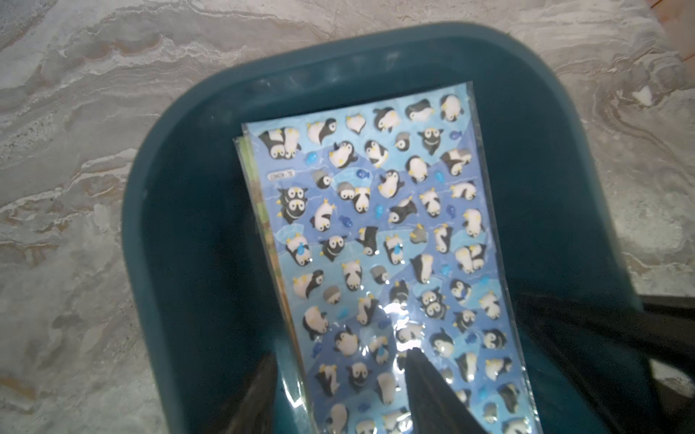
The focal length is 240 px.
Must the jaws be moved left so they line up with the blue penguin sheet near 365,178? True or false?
False
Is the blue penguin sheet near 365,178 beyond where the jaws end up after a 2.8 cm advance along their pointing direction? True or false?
True
